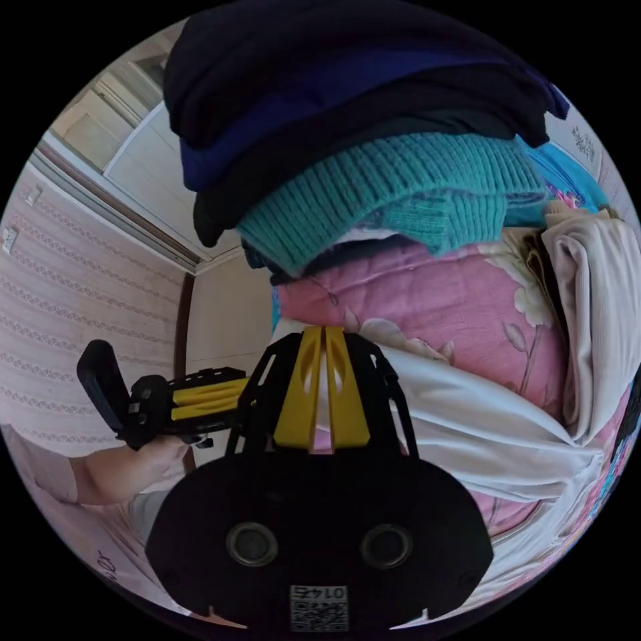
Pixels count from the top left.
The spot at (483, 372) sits 14.8cm from the camera.
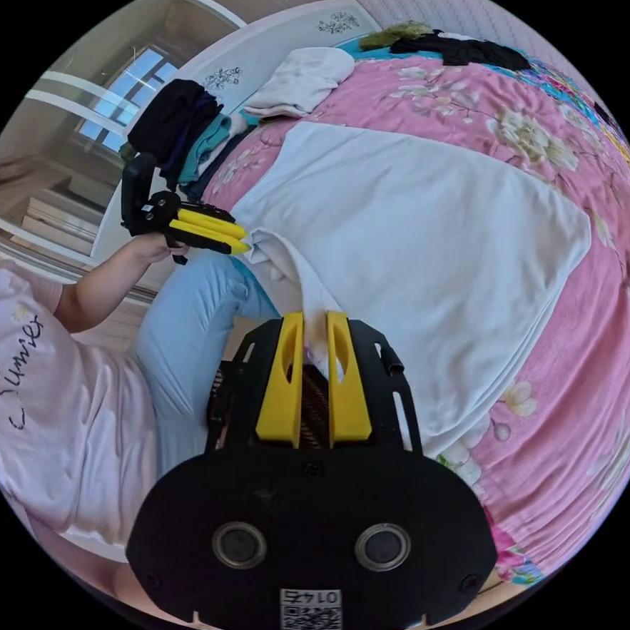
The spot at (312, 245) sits 23.5cm from the camera.
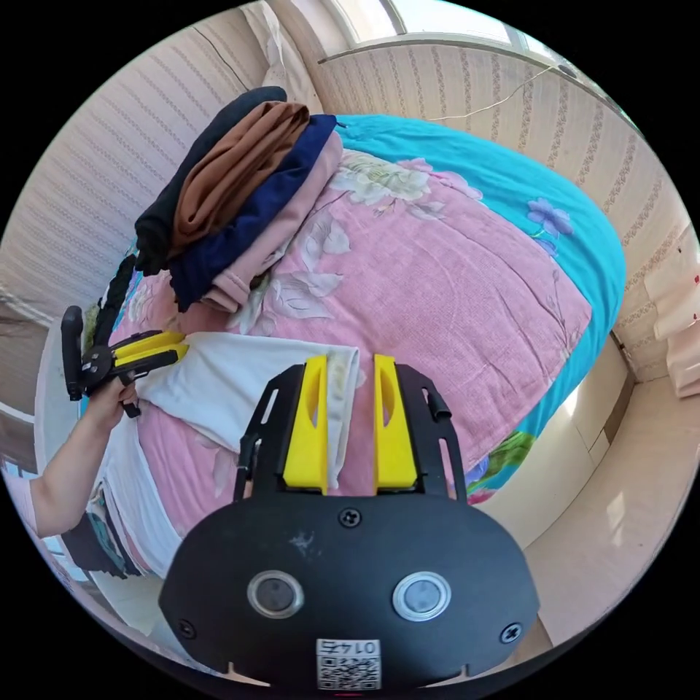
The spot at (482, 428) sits 11.5cm from the camera.
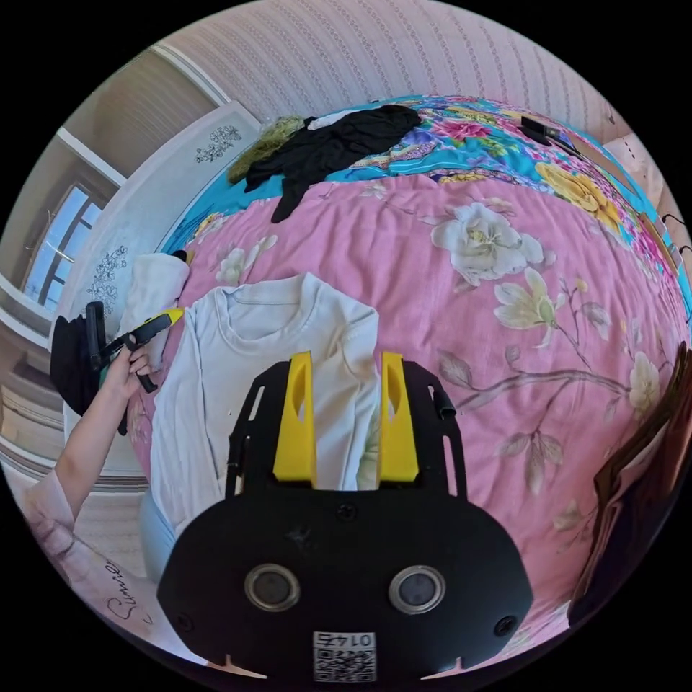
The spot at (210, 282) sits 38.2cm from the camera.
